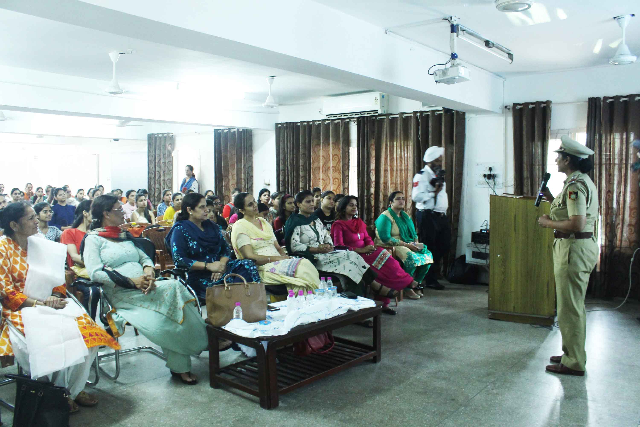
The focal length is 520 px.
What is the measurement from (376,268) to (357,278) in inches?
18.6

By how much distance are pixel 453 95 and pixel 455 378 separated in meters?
3.49

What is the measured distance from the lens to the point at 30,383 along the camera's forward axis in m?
2.60

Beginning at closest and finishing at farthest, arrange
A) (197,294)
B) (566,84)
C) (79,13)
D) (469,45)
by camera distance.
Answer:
(79,13)
(197,294)
(469,45)
(566,84)

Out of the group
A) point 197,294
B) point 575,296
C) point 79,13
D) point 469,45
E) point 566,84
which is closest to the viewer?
point 79,13

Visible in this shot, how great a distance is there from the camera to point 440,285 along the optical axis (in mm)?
6473

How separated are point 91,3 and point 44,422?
2.18m

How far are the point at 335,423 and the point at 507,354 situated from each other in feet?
5.63

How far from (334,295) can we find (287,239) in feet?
3.90

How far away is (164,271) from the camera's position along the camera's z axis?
3883mm

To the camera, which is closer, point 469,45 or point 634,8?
point 634,8

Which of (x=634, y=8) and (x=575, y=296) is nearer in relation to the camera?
(x=575, y=296)

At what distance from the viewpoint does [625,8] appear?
419 centimetres

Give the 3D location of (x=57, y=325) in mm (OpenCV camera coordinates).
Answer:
(-1432, 611, 2838)

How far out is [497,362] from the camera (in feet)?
12.3

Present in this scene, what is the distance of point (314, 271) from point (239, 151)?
6.12 metres

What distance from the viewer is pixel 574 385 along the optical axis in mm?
3328

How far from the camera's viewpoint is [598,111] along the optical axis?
20.0 ft

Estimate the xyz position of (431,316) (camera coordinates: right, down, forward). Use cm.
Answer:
(108, 100, 505)

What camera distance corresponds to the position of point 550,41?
202 inches

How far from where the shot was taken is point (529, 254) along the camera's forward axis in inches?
183

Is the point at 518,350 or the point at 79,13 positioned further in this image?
the point at 518,350

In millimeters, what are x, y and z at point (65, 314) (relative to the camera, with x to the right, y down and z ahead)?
(-1432, 566, 2924)
